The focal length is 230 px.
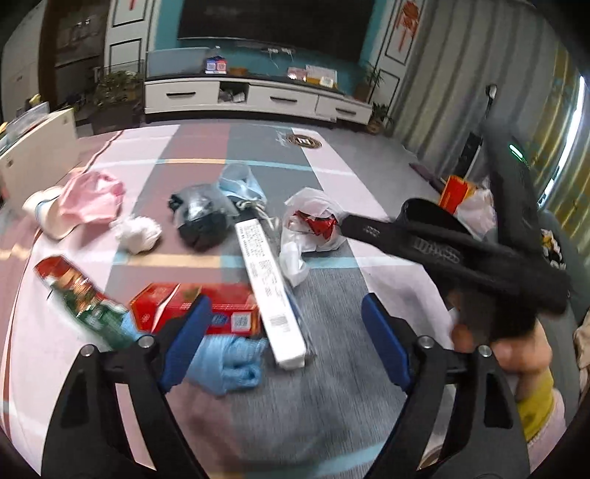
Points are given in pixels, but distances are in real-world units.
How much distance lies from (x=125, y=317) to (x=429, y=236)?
0.718 feet

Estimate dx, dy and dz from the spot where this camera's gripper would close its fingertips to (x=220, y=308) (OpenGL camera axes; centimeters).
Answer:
(-4.2, -1.1, -0.7)

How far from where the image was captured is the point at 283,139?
476 mm

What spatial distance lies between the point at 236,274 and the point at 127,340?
12.4 cm

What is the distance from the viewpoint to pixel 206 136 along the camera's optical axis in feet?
1.401

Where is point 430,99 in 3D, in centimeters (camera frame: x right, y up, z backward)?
(154.3, 146.6, -171.5)

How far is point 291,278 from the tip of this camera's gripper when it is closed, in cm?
6.7

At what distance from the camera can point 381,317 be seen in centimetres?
8.9

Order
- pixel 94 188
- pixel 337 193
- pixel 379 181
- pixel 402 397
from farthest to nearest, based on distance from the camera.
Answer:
pixel 379 181
pixel 337 193
pixel 94 188
pixel 402 397

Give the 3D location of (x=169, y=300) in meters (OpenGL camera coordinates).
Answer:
(-0.080, -0.043, -0.136)

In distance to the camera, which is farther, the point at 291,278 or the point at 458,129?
the point at 458,129

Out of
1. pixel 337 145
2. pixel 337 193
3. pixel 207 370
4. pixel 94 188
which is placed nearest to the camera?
pixel 207 370

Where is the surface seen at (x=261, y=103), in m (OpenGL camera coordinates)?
(-0.200, 1.100, -1.628)

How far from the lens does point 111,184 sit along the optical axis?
0.234 m

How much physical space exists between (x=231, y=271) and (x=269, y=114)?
187.0 centimetres

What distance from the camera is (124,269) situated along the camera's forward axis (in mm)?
189

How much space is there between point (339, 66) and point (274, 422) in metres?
2.484

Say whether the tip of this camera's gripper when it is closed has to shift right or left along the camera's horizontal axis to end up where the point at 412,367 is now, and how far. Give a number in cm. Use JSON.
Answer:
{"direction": "right", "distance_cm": 4.4}

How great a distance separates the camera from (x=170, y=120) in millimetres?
1507

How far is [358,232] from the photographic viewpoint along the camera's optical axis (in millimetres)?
159

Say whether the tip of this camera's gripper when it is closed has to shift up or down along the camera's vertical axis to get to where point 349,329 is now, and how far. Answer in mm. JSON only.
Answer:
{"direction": "down", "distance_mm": 54}

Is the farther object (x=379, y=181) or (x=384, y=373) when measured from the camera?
(x=379, y=181)

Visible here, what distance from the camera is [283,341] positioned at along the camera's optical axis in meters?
0.148

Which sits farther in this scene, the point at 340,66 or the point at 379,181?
the point at 340,66

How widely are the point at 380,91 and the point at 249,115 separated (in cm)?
152.8

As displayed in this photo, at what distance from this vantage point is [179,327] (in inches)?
3.15

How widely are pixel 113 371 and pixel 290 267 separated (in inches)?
6.42
